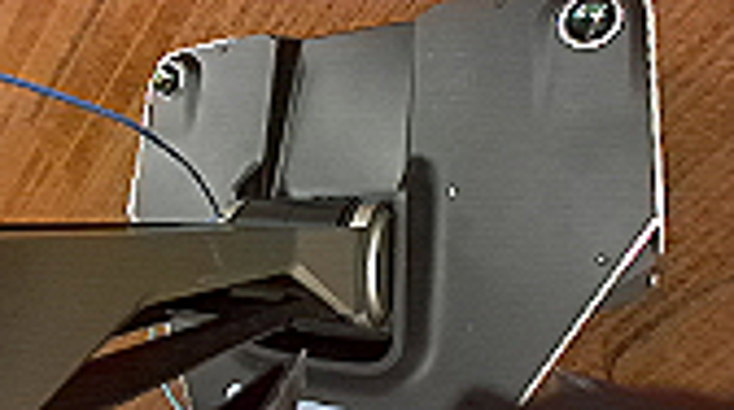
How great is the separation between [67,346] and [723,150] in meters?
0.72

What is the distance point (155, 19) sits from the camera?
94.9 cm

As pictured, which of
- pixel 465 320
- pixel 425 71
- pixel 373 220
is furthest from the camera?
pixel 425 71

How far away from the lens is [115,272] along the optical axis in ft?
0.51

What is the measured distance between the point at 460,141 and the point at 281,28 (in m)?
0.58

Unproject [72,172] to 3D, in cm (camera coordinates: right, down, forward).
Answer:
(-79.4, -8.8, 106.3)

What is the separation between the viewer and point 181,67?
56.5 cm

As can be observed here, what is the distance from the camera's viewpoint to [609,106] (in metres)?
0.38

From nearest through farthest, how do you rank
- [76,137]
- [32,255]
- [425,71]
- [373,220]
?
[32,255]
[373,220]
[425,71]
[76,137]

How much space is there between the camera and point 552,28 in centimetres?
40.1

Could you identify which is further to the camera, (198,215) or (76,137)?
(76,137)

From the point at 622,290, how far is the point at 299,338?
1.056ft

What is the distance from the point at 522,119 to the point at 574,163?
0.07 meters

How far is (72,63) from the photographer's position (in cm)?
105.6

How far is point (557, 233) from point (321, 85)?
13.58 inches

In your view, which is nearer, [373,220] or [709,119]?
[373,220]

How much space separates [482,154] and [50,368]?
1.222 ft

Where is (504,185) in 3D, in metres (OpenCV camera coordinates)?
(0.140, -0.020, 0.398)

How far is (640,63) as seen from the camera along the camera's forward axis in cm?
37.1

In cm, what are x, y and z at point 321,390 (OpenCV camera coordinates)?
(-4.7, 19.3, 40.9)

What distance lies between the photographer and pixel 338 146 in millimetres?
506

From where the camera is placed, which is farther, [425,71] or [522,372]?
[425,71]

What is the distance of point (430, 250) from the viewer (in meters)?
0.40
